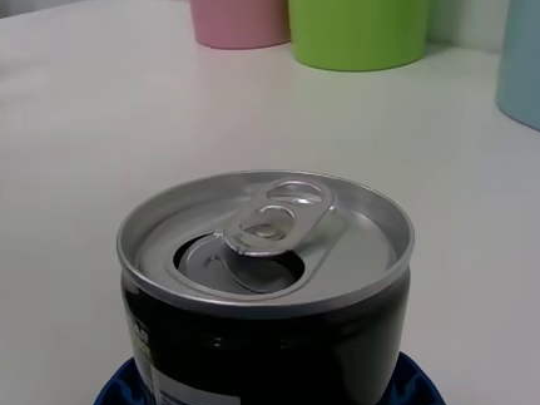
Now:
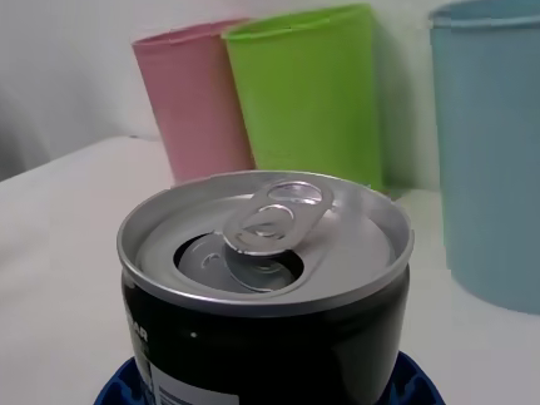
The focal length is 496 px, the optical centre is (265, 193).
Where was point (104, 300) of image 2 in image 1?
[114, 115]
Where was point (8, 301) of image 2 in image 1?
[6, 112]
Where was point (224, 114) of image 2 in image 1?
out of view
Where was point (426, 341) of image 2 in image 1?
[476, 161]
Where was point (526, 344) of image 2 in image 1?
out of view
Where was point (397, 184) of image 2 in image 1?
[437, 44]
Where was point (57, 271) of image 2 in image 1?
[60, 92]
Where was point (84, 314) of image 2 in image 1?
[92, 124]
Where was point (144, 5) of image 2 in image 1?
out of view
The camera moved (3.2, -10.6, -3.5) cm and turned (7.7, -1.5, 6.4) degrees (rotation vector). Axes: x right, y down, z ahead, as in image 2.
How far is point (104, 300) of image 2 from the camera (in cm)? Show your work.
In image 1: (114, 115)
Lens distortion: small
With the camera's turn undone = (114, 115) rotated by (-7.7, 1.5, -6.4) degrees = (126, 199)
Parallax in y = 199 - 300 = -101 px
Pixels from centre = 199 - 193 = 6 px
Depth = (focal length * move down - pixels from centre * move ahead) / parallax = (496 * (-10.6) - 6 * (-3.5)) / (-101) = (-5257.6 - (-21)) / (-101) = -5236.6 / (-101) = 51.8 cm
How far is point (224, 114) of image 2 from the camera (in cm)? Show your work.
In image 1: out of view, so can't triangulate
Depth ≈ 58.6 cm
